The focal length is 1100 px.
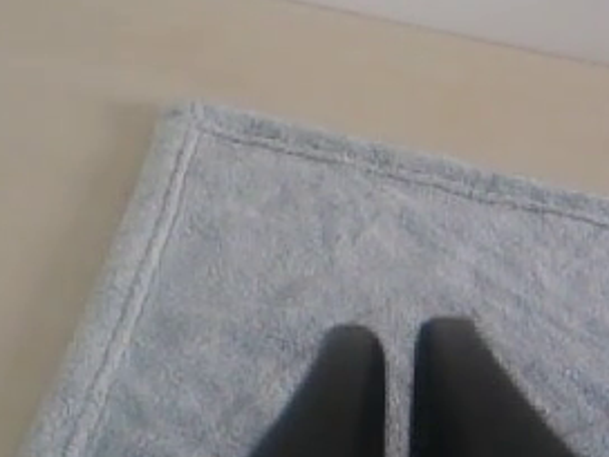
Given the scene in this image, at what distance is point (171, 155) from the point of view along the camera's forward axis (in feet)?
1.846

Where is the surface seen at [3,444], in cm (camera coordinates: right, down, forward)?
(-11.2, 8.0, 43.4)

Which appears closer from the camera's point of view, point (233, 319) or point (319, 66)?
point (233, 319)

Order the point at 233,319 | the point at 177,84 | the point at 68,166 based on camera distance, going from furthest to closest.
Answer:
the point at 177,84 > the point at 68,166 > the point at 233,319

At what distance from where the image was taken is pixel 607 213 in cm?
58.3

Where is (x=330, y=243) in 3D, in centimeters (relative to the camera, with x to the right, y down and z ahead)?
(1.3, 0.7, 53.6)

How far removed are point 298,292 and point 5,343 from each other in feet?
0.417

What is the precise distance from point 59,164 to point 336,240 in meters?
0.139

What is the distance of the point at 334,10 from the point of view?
68.5cm

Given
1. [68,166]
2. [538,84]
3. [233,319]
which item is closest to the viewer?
[233,319]

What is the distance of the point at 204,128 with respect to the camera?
1.906 ft

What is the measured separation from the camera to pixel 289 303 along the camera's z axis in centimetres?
50.4

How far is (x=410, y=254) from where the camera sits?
0.539 metres

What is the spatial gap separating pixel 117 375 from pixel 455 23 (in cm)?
33.8

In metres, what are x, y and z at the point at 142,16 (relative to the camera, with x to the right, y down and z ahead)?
(-0.094, -0.123, 0.646)

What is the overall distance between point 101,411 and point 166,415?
25 mm

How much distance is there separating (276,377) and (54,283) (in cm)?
10.6

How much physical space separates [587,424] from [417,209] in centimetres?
14.2

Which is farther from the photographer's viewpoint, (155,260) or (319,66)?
(319,66)

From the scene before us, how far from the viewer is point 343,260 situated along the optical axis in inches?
20.81

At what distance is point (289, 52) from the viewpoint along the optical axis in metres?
0.646

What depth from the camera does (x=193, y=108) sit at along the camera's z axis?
0.591 m

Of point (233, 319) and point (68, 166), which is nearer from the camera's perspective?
point (233, 319)
